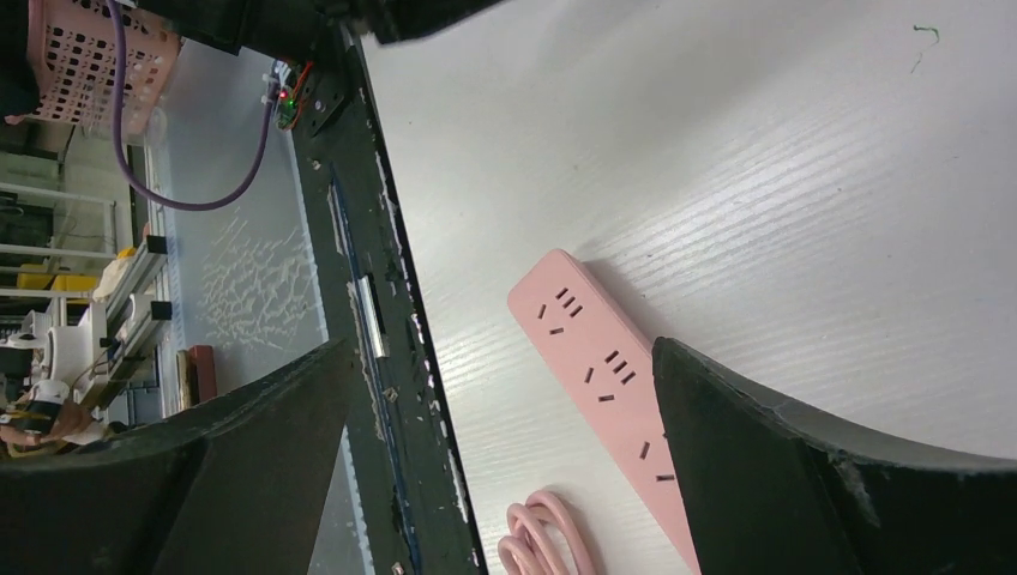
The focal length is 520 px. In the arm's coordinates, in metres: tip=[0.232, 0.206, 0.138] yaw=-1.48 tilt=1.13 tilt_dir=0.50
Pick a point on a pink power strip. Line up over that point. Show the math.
Pink power strip: at (591, 344)
Where the gripper would land: (677, 344)
Gap right in the picture ≈ -0.031 m
Gap up in the picture ≈ 0.000 m
Picture right, in the arm's axes = (cos(yaw), sin(yaw)) = (cos(-1.48), sin(-1.48)) = (0.091, -0.996)
Picture up, in the arm's axes = (-sin(yaw), cos(yaw)) = (0.996, 0.091)
Move = gap right · picture right + gap up · picture up = -0.031 · (0.091, -0.996) + 0.000 · (0.996, 0.091) = (-0.003, 0.031) m
Goal = tip + move = (0.232, 0.206) + (-0.003, 0.031) = (0.229, 0.237) m
Distance to move = √((-0.003)² + 0.031²) = 0.031 m
Lined up to begin with (within 0.02 m)? 0.031 ≥ 0.02, so no
